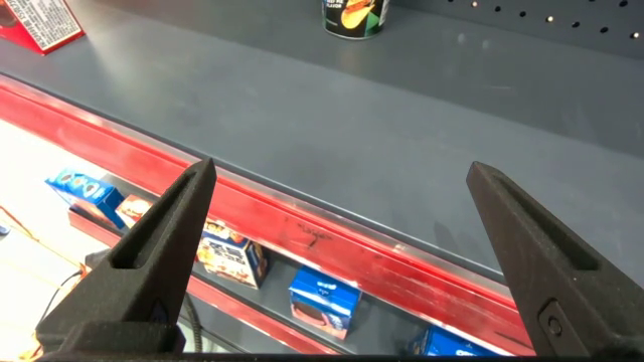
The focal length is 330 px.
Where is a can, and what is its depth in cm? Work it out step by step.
Location: (354, 16)
Endpoints: (323, 19), (384, 19)
Span in pixels = 384 - 323 = 61 px
Actual span ≈ 5.8 cm
Depth = focal length × actual span / span in pixels = 330 × 5.8 / 61 = 31.4 cm
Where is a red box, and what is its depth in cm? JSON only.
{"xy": [38, 24], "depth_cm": 28.5}
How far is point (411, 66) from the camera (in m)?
0.288
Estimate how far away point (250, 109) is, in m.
0.256
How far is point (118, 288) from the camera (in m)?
0.070
